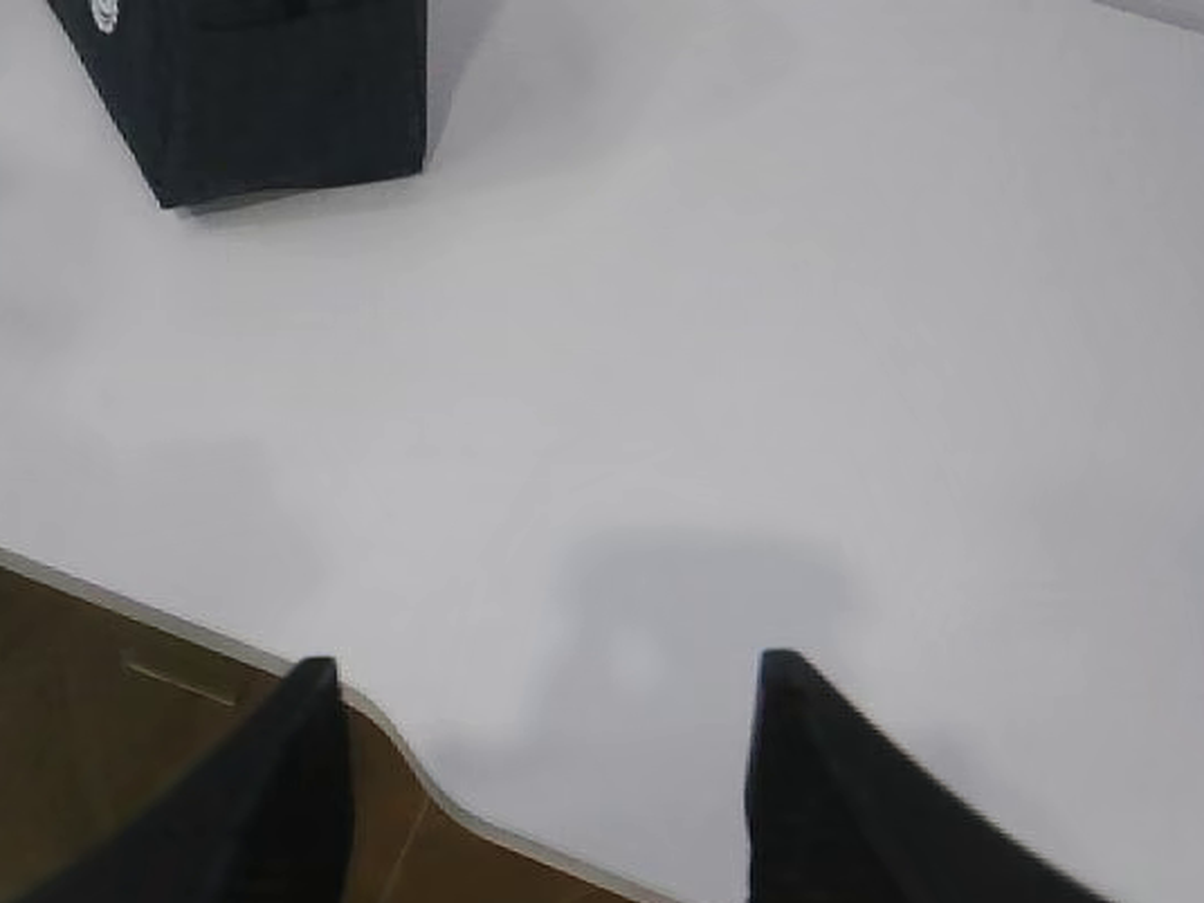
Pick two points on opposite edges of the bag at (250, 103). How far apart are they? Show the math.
True size: about 13.0 cm
Endpoints: (106, 103), (425, 103)
Size in pixels = 425 - 106 = 319 px
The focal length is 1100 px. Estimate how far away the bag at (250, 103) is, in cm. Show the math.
Distance from the camera = focal length * true size / size in pixels = 1100 * 13.0 / 319 = 44.8 cm
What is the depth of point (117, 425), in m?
0.417
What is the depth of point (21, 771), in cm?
119.5
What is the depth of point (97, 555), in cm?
38.5
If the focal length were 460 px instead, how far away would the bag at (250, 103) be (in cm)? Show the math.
Distance from the camera = focal length * true size / size in pixels = 460 * 13.0 / 319 = 18.7 cm
